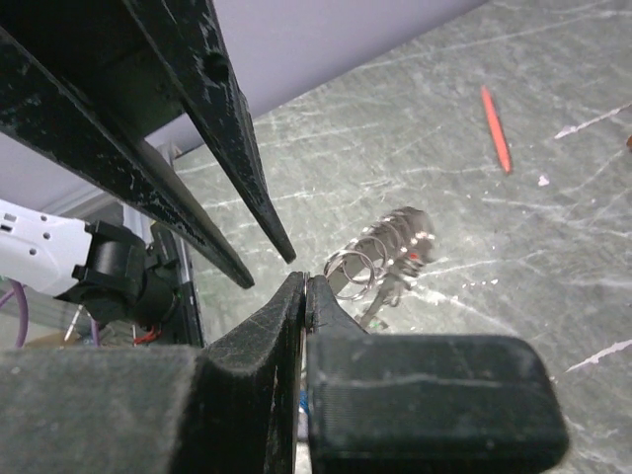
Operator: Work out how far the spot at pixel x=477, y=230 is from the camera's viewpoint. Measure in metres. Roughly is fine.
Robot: Approx. 0.43 m.
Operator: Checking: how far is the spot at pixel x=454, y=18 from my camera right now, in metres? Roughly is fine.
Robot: Approx. 0.62 m.
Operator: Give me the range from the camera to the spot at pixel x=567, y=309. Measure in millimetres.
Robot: Approx. 370 mm.
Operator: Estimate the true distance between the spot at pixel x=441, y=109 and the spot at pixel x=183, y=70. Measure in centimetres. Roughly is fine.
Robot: Approx. 48 cm.
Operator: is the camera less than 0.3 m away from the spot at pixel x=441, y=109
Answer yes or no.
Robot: No.
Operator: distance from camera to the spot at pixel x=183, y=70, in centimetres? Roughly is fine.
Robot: Approx. 11 cm.
